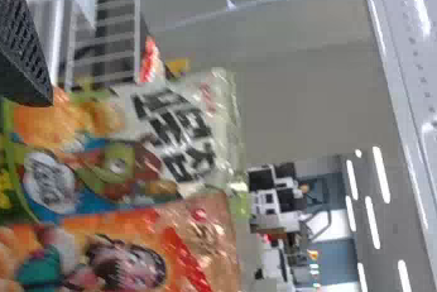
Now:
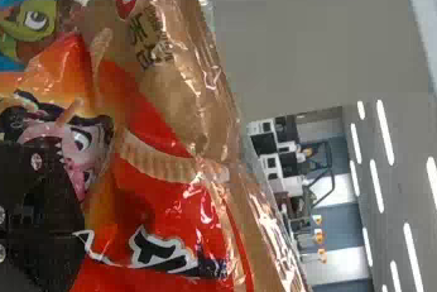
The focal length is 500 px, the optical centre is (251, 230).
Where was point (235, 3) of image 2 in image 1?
[241, 62]
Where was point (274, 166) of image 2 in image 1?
[272, 201]
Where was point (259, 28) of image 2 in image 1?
[262, 84]
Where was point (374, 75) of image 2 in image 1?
[370, 127]
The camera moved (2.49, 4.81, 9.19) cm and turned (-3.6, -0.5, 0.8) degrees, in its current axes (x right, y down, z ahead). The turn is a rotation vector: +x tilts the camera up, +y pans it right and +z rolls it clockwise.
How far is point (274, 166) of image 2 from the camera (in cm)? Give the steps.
In image 1: (272, 201)
Lens distortion: small
With the camera's turn undone = (272, 201) rotated by (3.6, 0.5, -0.8) degrees = (276, 169)
Shift in y = 169 - 166 = 3 px, too small to triangulate
Estimated depth ≈ 731.2 cm
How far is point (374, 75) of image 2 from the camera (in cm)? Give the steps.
In image 1: (370, 127)
Lens distortion: small
With the camera's turn undone = (370, 127) rotated by (3.6, 0.5, -0.8) degrees = (375, 92)
Shift in y = 92 - 75 = 17 px
Pixels from centre = 92 - 230 = -138 px
Depth = (focal length · move down - pixels from centre · move ahead) / shift = (500 · 4.81 - (-138) · 9.19) / 17 = (2405 - (-1268.22)) / 17 = 3673.22 / 17 = 216.1 cm
